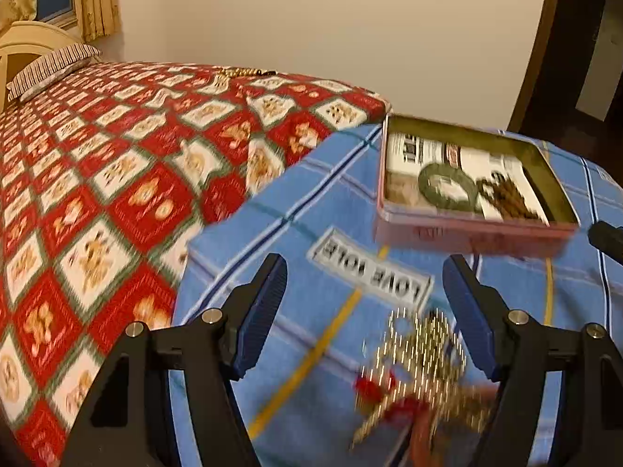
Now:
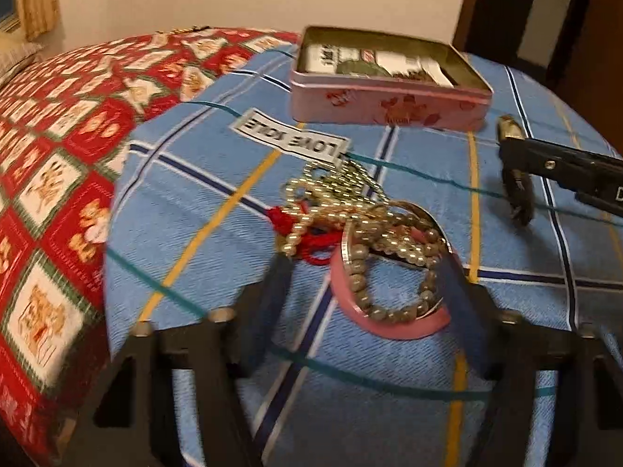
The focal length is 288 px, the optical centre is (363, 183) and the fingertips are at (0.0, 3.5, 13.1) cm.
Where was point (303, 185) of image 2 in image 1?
[389, 351]
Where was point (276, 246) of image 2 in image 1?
[359, 419]
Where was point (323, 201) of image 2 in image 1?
[408, 370]
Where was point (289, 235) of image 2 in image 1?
[373, 414]
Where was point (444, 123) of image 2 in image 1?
[527, 253]
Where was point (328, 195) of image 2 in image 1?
[414, 367]
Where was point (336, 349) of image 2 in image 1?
out of view
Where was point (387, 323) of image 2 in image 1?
out of view
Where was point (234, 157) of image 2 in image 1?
[312, 298]
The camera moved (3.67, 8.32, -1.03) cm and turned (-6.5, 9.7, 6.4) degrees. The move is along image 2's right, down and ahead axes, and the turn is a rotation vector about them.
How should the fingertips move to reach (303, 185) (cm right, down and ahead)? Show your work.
Same point in image 1: (389, 351)
Lens distortion: too large to triangulate
Estimated depth ≈ 18.0 cm
Right of the camera = (x − centre x) × depth / focal length = (303 − 363) × 18.0 / 288 = -3.8 cm
Down from the camera = (y − centre y) × depth / focal length = (185 − 183) × 18.0 / 288 = 0.1 cm
From the fingertips = (right, down, depth) − fingertips = (-3.8, 0.1, 18.0) − (0.0, 3.5, 13.1) = (-3.8, -3.4, 4.9) cm
Between the fingers? no
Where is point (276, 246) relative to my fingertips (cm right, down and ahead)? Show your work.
Same point in image 1: (359, 419)
Lens distortion: too large to triangulate
Estimated depth ≈ 15.7 cm
Right of the camera ≈ -5.0 cm
Down from the camera ≈ 3.6 cm
From the fingertips = (right, down, depth) − fingertips = (-5.0, 3.6, 15.7) − (0.0, 3.5, 13.1) = (-5.0, 0.1, 2.6) cm
Between the fingers? no
